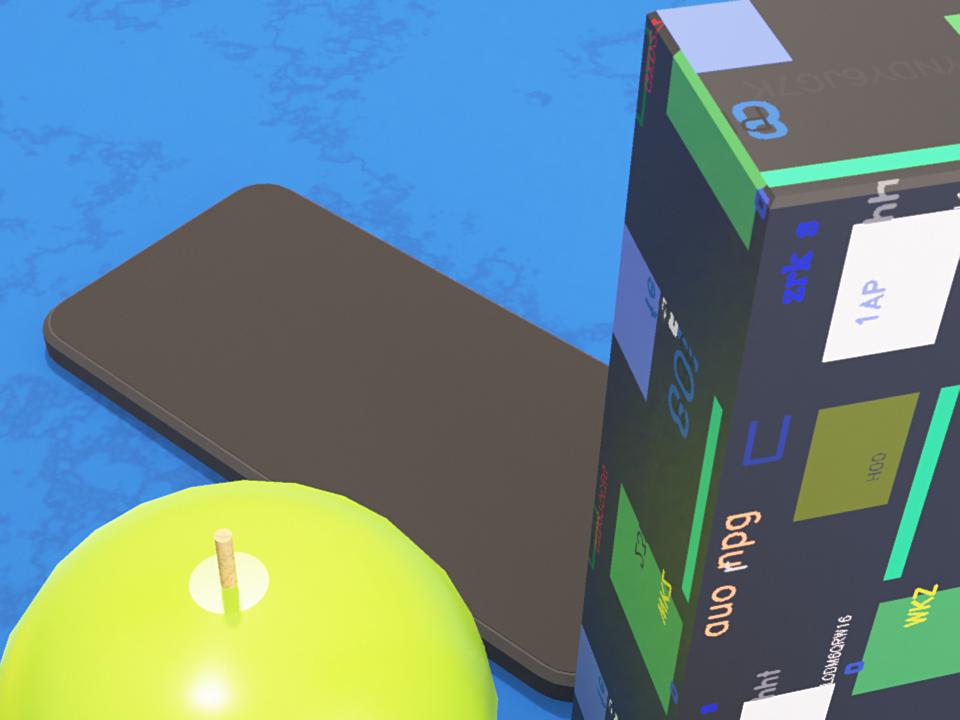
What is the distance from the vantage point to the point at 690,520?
19.7cm

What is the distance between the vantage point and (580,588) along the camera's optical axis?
316 millimetres

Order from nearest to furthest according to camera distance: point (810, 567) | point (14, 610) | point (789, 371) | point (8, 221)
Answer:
point (789, 371) → point (810, 567) → point (14, 610) → point (8, 221)

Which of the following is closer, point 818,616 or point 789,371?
point 789,371

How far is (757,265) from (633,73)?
0.31m

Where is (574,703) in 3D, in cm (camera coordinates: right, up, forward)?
(1.6, -5.8, 27.4)

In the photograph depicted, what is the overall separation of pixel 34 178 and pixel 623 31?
6.93 inches

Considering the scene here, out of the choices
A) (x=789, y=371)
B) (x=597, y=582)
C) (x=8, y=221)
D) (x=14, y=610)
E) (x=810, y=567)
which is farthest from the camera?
(x=8, y=221)

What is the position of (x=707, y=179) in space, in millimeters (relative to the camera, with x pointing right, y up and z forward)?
(24, 19, 173)

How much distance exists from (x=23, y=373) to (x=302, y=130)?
0.367ft

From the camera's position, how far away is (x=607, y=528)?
235 mm

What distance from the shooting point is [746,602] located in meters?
0.20

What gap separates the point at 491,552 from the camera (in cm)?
32.2

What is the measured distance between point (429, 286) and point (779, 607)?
0.621ft

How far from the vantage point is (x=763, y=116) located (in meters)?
0.17

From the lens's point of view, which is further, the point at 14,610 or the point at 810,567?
the point at 14,610

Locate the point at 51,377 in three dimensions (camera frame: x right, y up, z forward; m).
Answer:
(-0.097, -0.004, 0.368)

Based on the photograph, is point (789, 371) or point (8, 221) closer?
point (789, 371)

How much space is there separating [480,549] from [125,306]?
0.11 metres

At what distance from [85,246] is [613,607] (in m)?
0.21

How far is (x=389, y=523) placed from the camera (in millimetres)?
259

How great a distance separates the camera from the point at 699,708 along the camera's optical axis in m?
0.22

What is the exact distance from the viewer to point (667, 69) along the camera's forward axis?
180mm
